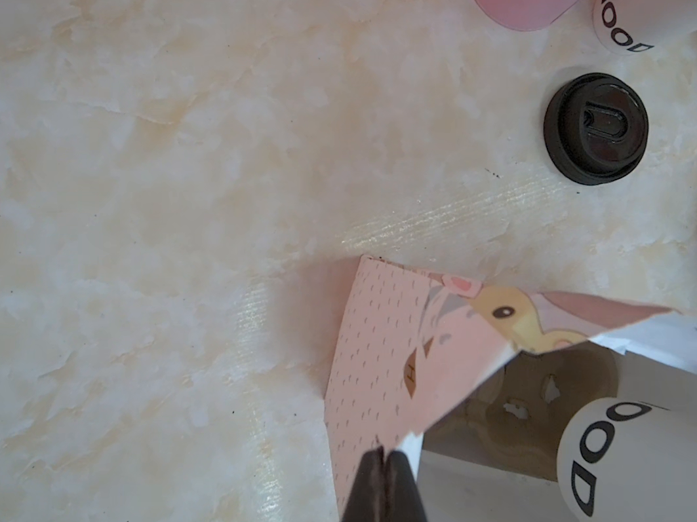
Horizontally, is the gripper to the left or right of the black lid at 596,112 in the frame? left
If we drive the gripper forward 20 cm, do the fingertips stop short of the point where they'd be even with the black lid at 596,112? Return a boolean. true
